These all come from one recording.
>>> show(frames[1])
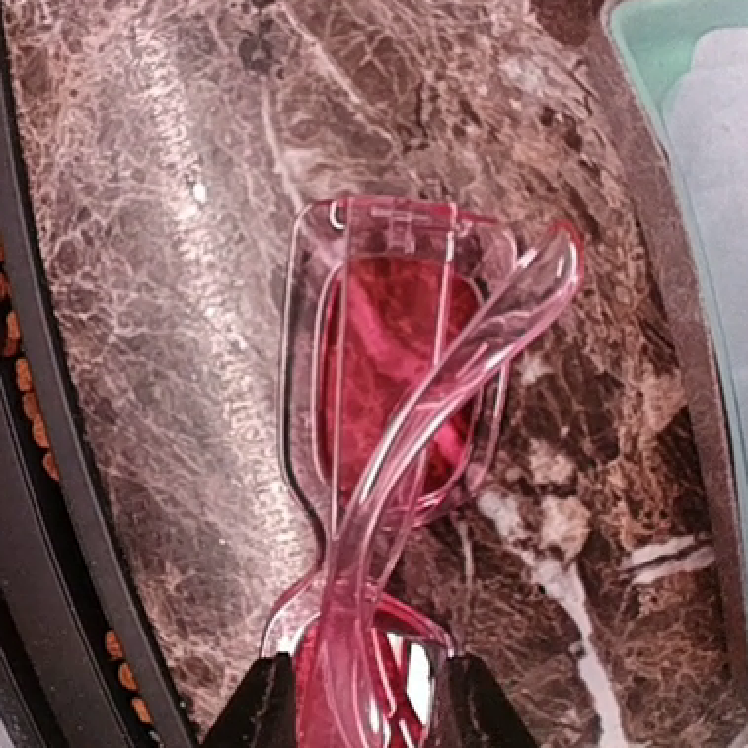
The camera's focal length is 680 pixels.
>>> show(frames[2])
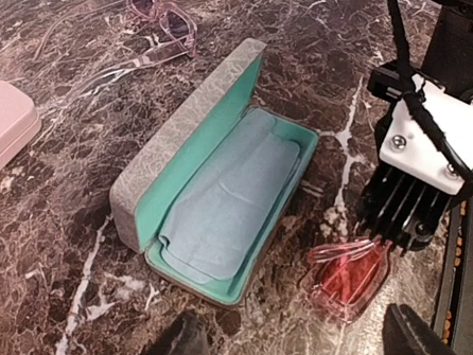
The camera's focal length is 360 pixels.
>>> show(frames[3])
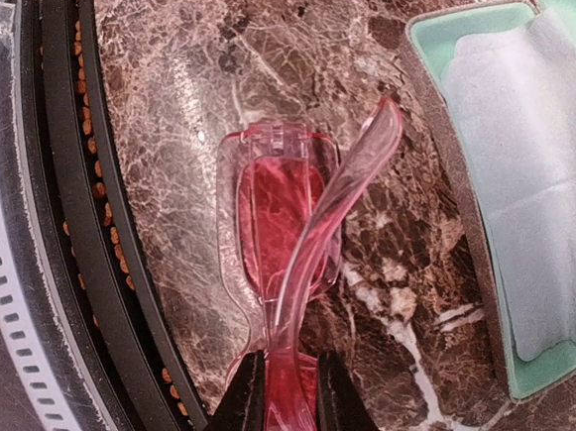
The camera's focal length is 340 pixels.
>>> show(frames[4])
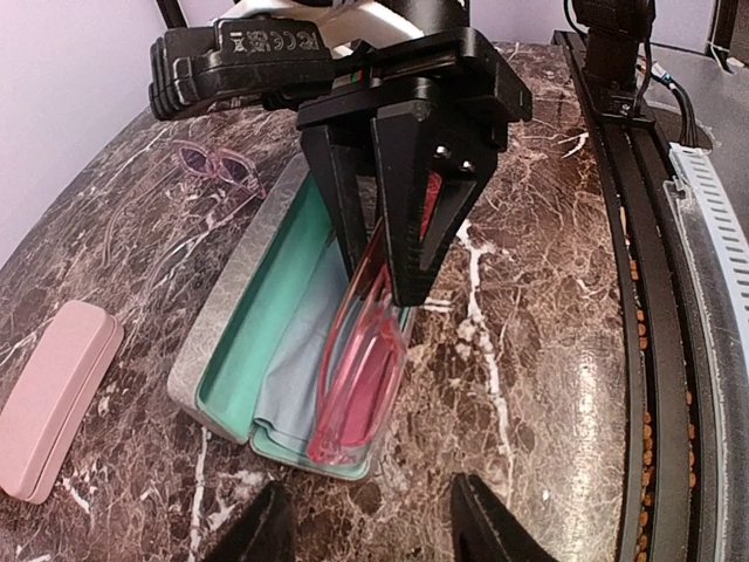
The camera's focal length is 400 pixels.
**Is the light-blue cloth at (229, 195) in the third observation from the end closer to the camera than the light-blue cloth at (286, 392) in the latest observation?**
no

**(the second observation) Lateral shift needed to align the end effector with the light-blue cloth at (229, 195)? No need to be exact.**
left: 5 centimeters

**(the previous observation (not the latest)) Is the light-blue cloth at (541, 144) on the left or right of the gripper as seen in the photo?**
right

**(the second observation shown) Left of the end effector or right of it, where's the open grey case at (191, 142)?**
left

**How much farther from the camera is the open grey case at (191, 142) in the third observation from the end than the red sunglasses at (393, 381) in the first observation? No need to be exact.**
7 centimeters

